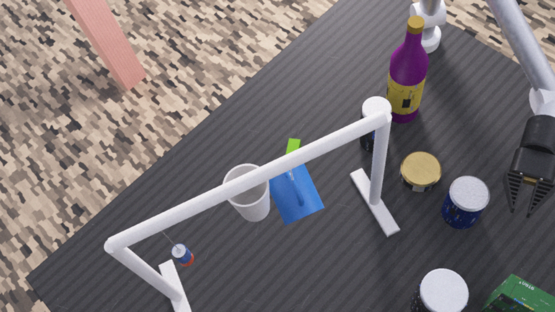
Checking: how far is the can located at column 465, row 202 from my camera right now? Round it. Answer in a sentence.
I'd say 100 cm.
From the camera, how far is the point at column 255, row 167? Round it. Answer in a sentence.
I'd say 83 cm.
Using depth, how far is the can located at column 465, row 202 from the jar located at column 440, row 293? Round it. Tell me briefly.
Estimated: 19 cm.
